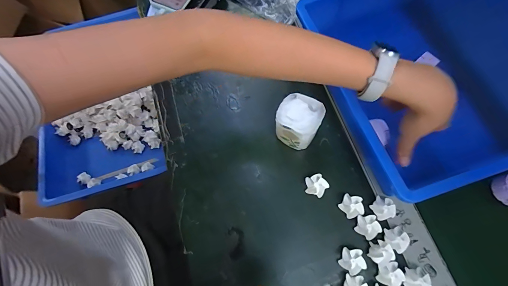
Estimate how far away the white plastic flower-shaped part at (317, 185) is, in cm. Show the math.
Edges: (318, 173), (318, 198)
Actual size ≈ 3.9 cm
Size in pixels = 198 − 173 = 25 px
Focal length ≈ 260 px
Distance from the camera = focal length × actual size ÷ size in pixels = 260 × 3.9 ÷ 25 = 40.6 cm
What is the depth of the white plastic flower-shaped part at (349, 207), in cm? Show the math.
Edges: (337, 206), (363, 206)
Actual size ≈ 3.8 cm
Size in pixels = 363 − 337 = 26 px
Distance from the camera = focal length × actual size ÷ size in pixels = 260 × 3.8 ÷ 26 = 38.0 cm
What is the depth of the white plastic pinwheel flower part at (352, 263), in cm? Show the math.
Edges: (337, 262), (366, 262)
Actual size ≈ 3.9 cm
Size in pixels = 366 − 337 = 29 px
Distance from the camera = focal length × actual size ÷ size in pixels = 260 × 3.9 ÷ 29 = 35.0 cm
